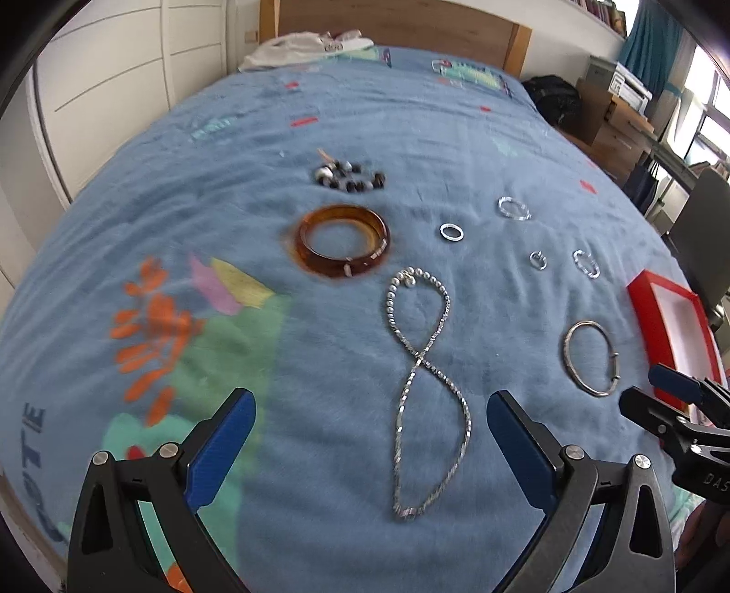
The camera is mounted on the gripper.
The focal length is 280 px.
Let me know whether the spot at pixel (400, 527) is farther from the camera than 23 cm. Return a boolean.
false
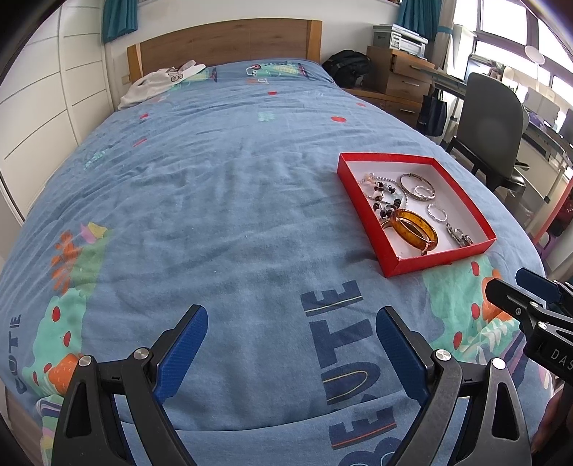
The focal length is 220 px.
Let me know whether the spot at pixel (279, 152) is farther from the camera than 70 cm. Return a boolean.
false
